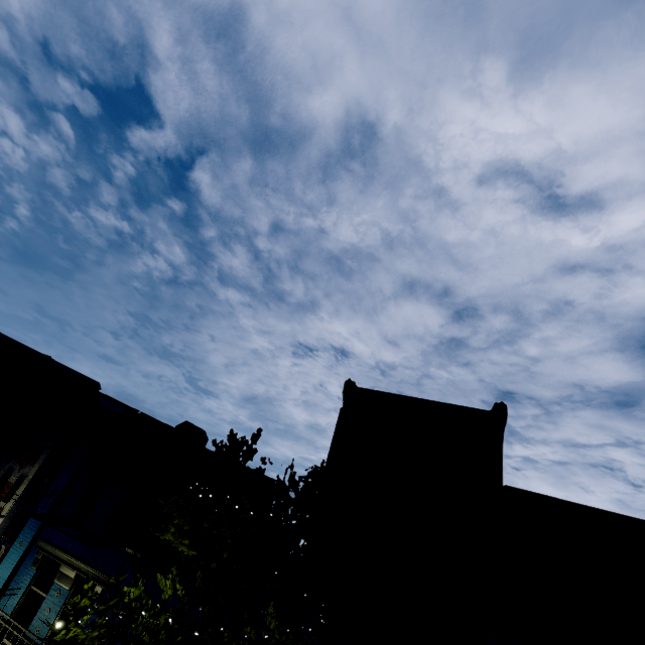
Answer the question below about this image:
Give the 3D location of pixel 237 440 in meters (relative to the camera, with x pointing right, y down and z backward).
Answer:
(-1.99, 2.77, -7.55)

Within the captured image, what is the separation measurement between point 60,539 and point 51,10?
121 metres

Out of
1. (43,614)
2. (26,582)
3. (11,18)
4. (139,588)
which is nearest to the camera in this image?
(139,588)

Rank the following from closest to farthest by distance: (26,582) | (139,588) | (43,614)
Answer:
(139,588) → (43,614) → (26,582)

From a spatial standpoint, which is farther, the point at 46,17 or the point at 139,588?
the point at 46,17

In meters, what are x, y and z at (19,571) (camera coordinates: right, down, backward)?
(-10.78, 8.88, -11.48)

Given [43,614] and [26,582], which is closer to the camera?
[43,614]

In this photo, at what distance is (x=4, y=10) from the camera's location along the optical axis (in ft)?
243

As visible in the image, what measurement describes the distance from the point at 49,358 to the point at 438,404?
25.4 meters

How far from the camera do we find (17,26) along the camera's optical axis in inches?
3027

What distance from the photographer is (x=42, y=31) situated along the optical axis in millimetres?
79812

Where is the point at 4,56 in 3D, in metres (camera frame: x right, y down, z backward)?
(-77.33, -64.59, -78.44)

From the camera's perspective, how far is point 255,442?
7414mm

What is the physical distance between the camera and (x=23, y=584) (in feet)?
36.8

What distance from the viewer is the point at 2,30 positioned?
75.8 metres

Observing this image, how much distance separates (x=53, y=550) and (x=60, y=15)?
12181 cm

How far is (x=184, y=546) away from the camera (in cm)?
684

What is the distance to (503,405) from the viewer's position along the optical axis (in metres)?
9.96

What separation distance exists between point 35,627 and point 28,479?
5.48 metres

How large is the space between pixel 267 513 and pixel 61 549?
10.3m

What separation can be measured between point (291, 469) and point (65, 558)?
877 cm

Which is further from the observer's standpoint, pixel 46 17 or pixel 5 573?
pixel 46 17

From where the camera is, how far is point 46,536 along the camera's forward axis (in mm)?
11969
